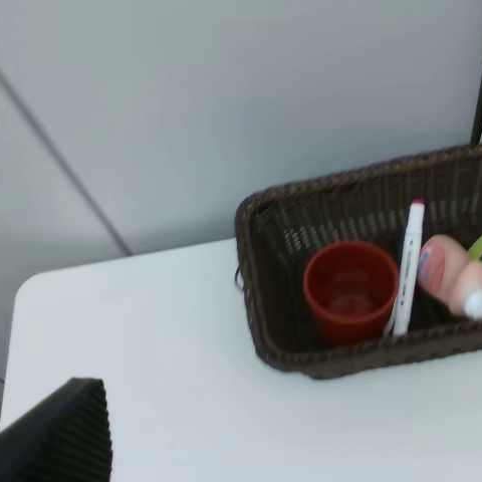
Horizontally speaking, is the dark basket located at (405, 352) right of the tool tip?
Options: Yes | No
Yes

Depth estimate for the dark basket located at (405, 352), please.
Options: 1884 mm | 491 mm | 3689 mm | 962 mm
491 mm

